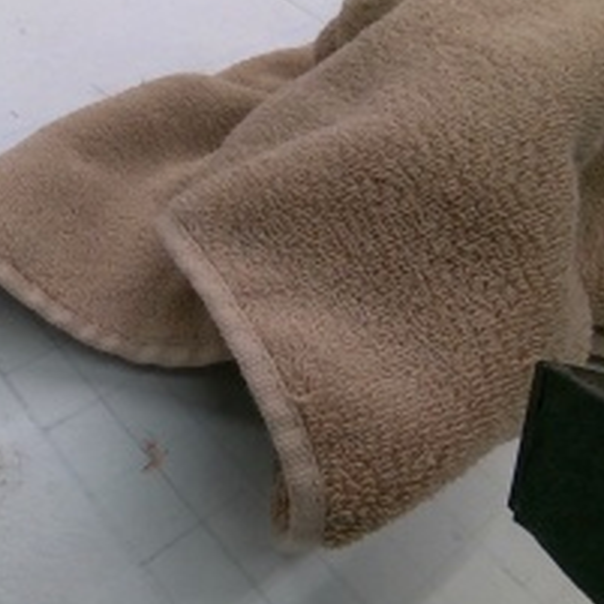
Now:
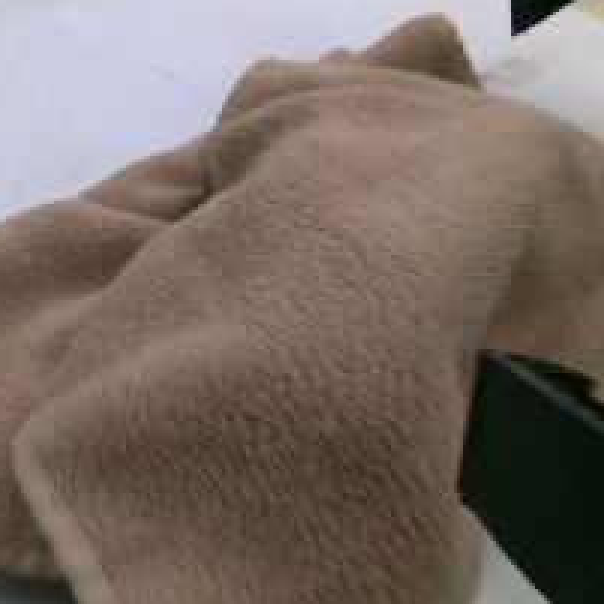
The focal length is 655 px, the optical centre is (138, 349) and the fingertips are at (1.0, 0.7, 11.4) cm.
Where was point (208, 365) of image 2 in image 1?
[341, 139]
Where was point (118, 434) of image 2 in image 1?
[255, 195]
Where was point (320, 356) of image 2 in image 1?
[447, 129]
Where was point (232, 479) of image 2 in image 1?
[356, 235]
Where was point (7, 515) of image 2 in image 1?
[130, 317]
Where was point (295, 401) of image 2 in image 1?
[421, 165]
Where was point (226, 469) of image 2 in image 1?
[351, 226]
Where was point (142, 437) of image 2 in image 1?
[276, 198]
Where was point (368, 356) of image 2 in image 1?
[493, 129]
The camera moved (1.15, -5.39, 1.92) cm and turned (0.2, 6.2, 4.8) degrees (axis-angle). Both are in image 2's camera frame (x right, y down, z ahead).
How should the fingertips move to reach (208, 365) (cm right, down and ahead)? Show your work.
In image 1: (341, 139)
Lens distortion: small
Without the rotation = (341, 139) rotated by (-0.2, -6.2, -4.8) degrees = (248, 134)
Disparity in y = 134 − 365 = -231 px
Pixels from centre = 134 − 349 = -215 px
Depth = (focal length × move down − pixels from centre × move ahead) ÷ disparity = (655 × (-5.39) − (-215) × 1.92) ÷ (-231) = (-3530.45 − (-412.8)) ÷ (-231) = -3117.65 ÷ (-231) = 13.5 cm
Right of the camera = (x − centre x) × depth ÷ focal length = (208 − 138) × 13.5 ÷ 655 = 1.4 cm
Down from the camera = (y − centre y) × depth ÷ focal length = (365 − 349) × 13.5 ÷ 655 = 0.3 cm
Offset = (right, down, depth) − fingertips = (1.4, 0.3, 13.5) − (1.0, 0.7, 11.4) = (0.4, -0.4, 2.1) cm
Would the fingertips close on that exact spot? no
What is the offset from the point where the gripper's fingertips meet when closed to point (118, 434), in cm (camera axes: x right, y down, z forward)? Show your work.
In image 1: (255, 195)
Lens distortion: small
Without the rotation = (255, 195) rotated by (-0.2, -6.2, -4.8) degrees = (170, 193)
Disparity in y = 193 − 434 = -241 px
Pixels from centre = 193 − 349 = -156 px
Depth = (focal length × move down − pixels from centre × move ahead) ÷ disparity = (655 × (-5.39) − (-156) × 1.92) ÷ (-241) = (-3530.45 − (-299.52)) ÷ (-241) = -3230.93 ÷ (-241) = 13.4 cm
Right of the camera = (x − centre x) × depth ÷ focal length = (118 − 138) × 13.4 ÷ 655 = -0.4 cm
Down from the camera = (y − centre y) × depth ÷ focal length = (434 − 349) × 13.4 ÷ 655 = 1.7 cm
Offset = (right, down, depth) − fingertips = (-0.4, 1.7, 13.4) − (1.0, 0.7, 11.4) = (-1.4, 1.0, 2.0) cm
Would the fingertips close on that exact spot? no
